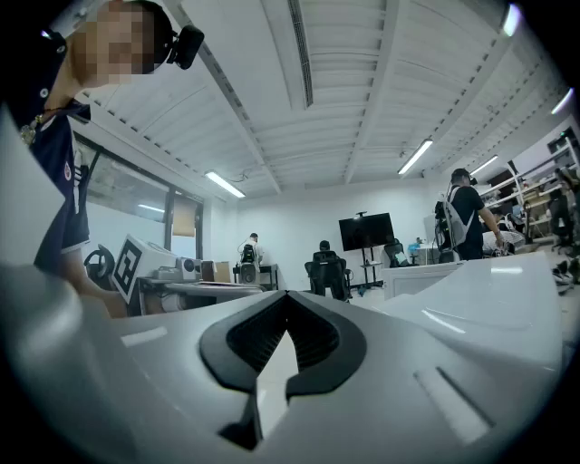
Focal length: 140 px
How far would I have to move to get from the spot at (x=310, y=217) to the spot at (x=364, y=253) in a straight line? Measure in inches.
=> The segment joining the spot at (x=310, y=217) and the spot at (x=364, y=253) has a length of 63.1 in.
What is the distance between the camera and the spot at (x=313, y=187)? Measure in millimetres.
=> The camera sees the spot at (x=313, y=187) at a depth of 3649 mm.
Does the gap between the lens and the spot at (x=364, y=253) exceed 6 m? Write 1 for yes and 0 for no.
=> 0
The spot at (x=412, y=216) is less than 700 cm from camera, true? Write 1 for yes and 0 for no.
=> 1
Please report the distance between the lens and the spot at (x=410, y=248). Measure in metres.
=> From the viewpoint of this photo, the spot at (x=410, y=248) is 2.809 m away.
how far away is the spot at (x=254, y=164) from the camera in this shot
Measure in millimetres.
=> In this image, the depth of the spot at (x=254, y=164) is roughly 2642 mm.
